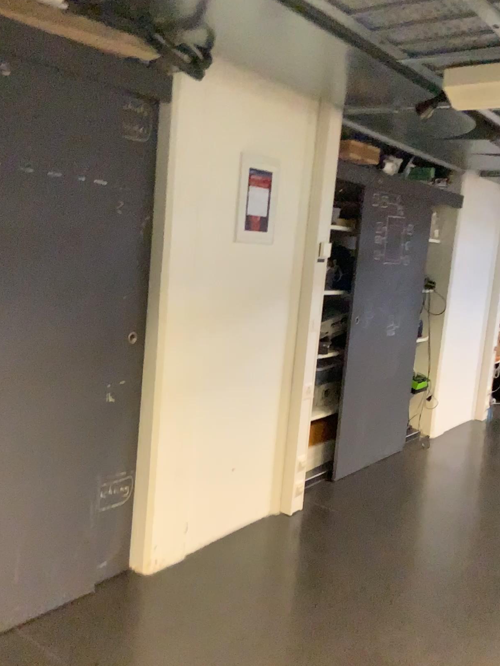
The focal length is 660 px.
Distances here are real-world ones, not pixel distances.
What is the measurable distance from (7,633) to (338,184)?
117 inches

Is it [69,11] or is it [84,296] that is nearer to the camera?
[69,11]

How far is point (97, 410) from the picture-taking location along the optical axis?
8.64ft

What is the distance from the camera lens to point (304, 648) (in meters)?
2.47

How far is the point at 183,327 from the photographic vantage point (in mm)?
2876

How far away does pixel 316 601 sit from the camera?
281 cm

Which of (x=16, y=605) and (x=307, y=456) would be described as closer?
(x=16, y=605)

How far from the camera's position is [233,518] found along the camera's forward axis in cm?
341

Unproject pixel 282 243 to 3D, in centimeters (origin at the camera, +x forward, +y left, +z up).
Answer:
(340, -17, 46)

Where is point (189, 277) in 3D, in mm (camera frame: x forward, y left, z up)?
(2858, 262, 241)

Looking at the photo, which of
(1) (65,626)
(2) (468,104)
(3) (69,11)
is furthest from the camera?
(1) (65,626)

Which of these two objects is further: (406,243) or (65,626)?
(406,243)

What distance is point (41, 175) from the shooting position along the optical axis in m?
2.25

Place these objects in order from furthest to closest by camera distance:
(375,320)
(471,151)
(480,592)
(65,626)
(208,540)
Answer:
(375,320), (471,151), (208,540), (480,592), (65,626)

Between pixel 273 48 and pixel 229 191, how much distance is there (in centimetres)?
66

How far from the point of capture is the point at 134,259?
8.74ft

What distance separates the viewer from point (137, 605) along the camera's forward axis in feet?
8.72

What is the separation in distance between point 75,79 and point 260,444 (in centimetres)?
204

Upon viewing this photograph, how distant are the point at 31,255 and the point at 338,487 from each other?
265cm

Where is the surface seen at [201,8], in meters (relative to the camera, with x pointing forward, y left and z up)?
(2.02, 0.15, 1.00)

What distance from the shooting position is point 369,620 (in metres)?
2.70

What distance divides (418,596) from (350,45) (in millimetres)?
2278

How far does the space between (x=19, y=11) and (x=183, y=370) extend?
5.04 feet
